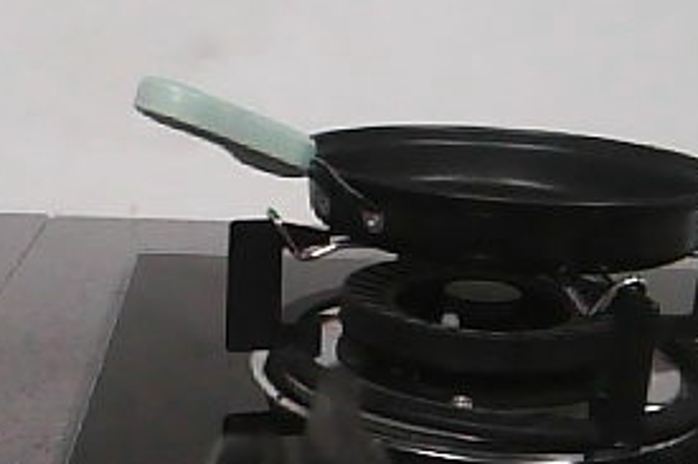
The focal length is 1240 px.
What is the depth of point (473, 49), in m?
0.730
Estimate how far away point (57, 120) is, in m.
0.730
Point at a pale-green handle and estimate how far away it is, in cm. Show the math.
Location: (219, 122)
Opposite edges: (138, 91), (311, 163)
Span in the image = √((311 − 138)² + (163 − 91)²) = 187 px
True span ≈ 6.2 cm
Depth = focal length × true span ÷ span in the image = 1240 × 6.2 ÷ 187 = 41.1 cm
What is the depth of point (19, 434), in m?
0.429
